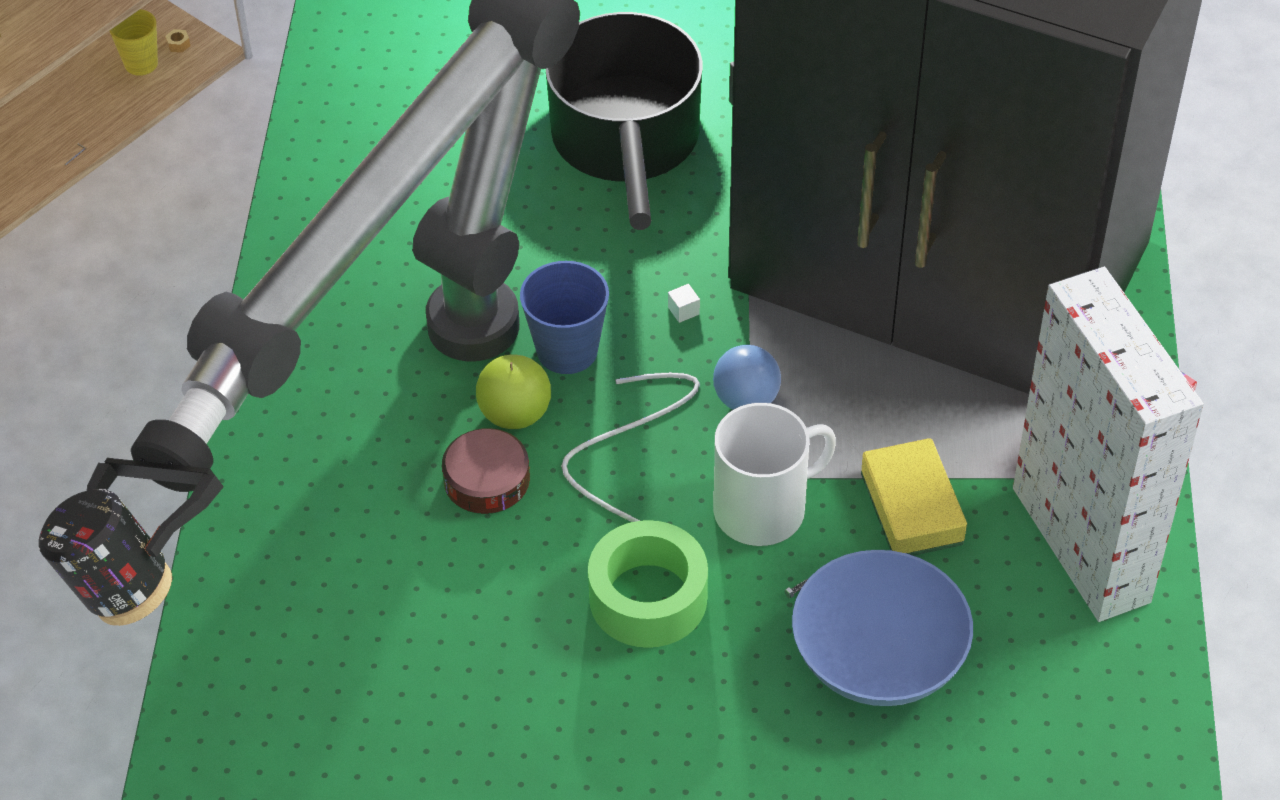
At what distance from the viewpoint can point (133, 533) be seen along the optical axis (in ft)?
7.123

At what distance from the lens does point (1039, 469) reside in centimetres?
234.6

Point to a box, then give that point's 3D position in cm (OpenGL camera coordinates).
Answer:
(1104, 442), at (41.0, -3.8, -218.5)

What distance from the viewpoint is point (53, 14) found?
3.495 metres

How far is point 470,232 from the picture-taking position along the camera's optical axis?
2431 millimetres

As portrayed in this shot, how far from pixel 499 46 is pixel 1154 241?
0.765 meters

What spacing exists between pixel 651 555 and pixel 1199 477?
44.92 inches

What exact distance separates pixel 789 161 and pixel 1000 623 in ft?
1.604

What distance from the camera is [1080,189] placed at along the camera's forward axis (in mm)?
2258

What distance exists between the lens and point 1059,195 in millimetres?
2276

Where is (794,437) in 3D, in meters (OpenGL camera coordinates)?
(0.148, -0.036, -2.369)

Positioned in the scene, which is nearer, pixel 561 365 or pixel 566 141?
pixel 561 365

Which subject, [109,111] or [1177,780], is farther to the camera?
[109,111]

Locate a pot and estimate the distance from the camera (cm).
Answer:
(636, 98), 277.3 cm

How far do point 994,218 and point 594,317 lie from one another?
40.8 centimetres

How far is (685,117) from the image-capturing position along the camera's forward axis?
2.664m

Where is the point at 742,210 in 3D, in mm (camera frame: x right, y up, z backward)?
(103, 191, -2492)

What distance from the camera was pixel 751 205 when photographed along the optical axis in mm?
2481
